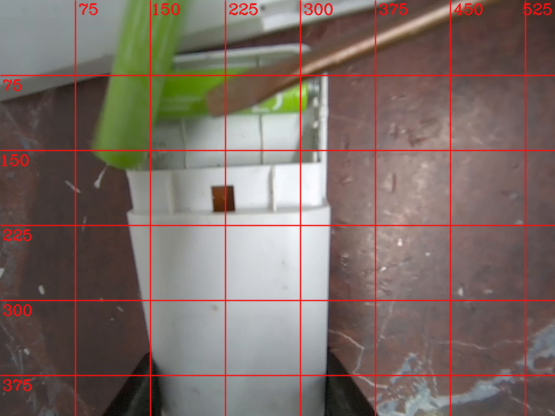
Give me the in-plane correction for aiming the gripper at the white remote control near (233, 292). 0.3 centimetres to the left, 3.7 centimetres up
